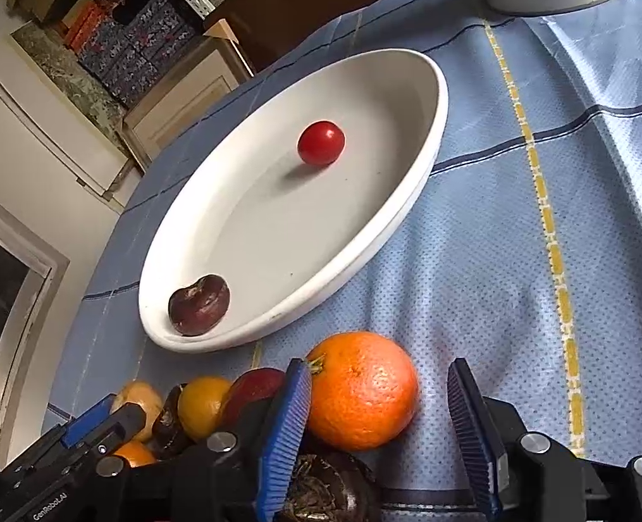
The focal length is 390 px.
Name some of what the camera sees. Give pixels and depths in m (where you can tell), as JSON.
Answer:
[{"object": "red cherry tomato", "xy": [321, 142], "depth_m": 0.250}, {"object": "dark brown chestnut-like fruit", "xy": [199, 303], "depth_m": 0.216}, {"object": "orange", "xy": [364, 398], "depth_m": 0.121}, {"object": "white oval plate", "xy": [410, 169]}]

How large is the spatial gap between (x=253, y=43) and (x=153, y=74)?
0.49 meters

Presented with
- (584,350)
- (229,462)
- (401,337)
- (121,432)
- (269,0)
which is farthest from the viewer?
(269,0)

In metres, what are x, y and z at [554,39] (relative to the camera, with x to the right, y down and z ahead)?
(0.153, -0.156, 0.200)

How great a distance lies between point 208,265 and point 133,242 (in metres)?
0.26

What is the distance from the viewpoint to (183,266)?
301 millimetres

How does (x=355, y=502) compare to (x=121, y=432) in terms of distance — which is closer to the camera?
(x=355, y=502)

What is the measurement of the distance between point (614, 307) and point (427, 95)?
15.1 centimetres

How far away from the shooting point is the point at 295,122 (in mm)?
315

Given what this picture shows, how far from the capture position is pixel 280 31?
3.402 ft

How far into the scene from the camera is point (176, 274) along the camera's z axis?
0.962 feet

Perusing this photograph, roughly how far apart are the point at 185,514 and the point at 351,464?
0.08 metres

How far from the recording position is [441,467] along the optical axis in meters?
0.12

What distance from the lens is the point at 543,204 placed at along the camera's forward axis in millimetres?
148

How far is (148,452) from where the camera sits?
191 mm

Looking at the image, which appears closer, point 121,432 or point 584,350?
point 584,350

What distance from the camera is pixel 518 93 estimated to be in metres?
0.20

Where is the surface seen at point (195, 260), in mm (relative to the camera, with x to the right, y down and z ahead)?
(-102, -1, 304)
